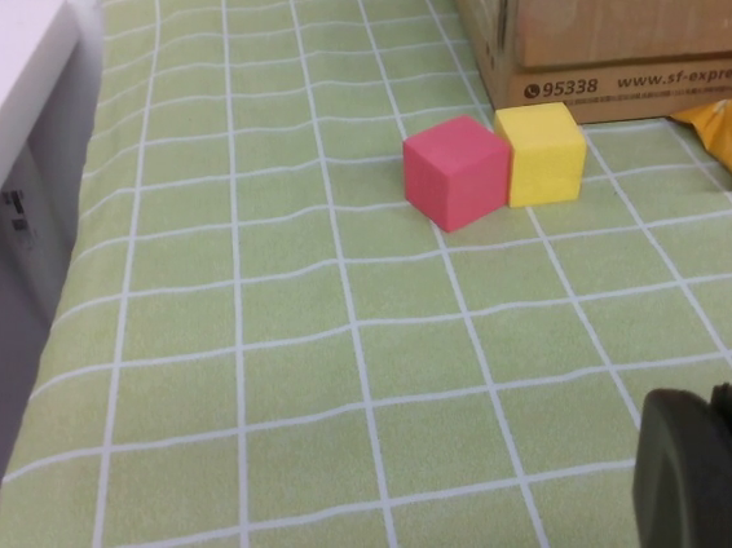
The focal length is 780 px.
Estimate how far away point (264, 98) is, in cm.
48.4
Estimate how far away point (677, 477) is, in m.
0.089
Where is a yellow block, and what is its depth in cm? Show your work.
Position in the image: (546, 140)
Edges: (536, 104), (548, 202)
Span in the image = sqrt((548 - 536)**2 + (202 - 104)**2) = 99 px
Actual span ~ 5.0 cm
Distance from the camera = focal length * actual span / span in the image = 780 * 5.0 / 99 = 39.4 cm
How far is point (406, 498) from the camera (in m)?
0.277
